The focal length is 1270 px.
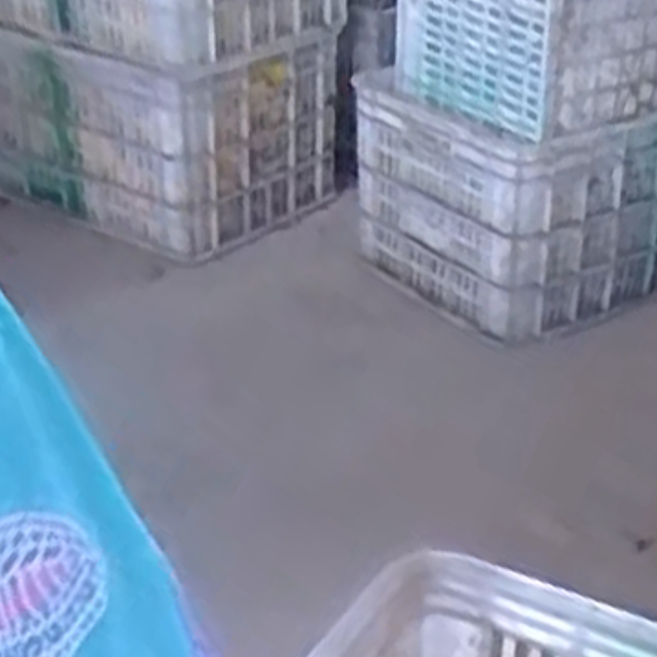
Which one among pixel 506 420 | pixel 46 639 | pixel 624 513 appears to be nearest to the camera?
pixel 46 639

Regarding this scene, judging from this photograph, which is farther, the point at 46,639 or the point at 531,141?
the point at 531,141

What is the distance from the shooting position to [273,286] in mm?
1814

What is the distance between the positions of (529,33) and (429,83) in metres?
0.205

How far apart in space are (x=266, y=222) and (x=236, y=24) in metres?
0.301

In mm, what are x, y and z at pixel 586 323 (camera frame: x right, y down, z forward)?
(344, -8, 1671)

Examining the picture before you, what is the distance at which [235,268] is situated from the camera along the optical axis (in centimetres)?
182.8

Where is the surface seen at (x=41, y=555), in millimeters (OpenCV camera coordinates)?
(-58, 46, 264)

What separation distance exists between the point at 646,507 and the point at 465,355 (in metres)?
0.357

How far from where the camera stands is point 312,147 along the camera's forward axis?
195.6cm

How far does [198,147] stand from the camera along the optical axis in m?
1.750

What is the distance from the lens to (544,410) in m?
1.560

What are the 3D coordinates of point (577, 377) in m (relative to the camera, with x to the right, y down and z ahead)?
(0.314, 0.062, 1.585)

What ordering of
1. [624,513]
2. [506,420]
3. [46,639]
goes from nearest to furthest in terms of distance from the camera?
[46,639] → [624,513] → [506,420]

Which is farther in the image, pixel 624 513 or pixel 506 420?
pixel 506 420

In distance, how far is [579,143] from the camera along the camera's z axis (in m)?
1.527

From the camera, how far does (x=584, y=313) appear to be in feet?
5.456

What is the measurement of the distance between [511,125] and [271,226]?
486mm

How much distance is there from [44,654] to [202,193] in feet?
5.038

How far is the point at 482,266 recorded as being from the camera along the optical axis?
5.252 feet

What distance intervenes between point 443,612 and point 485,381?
830 mm

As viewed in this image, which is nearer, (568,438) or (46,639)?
(46,639)

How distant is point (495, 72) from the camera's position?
1.545m
